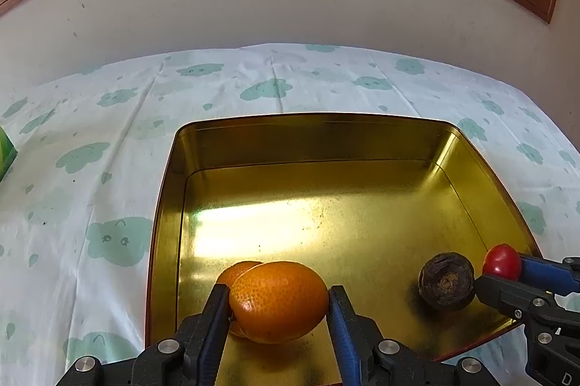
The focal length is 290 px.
Looking at the picture, what's the actual width of the orange at pixel column 277, row 300 in inches? -> 1.5 in
How far off is the orange at pixel column 277, row 300 from whoever took this picture in inches? -> 4.0 in
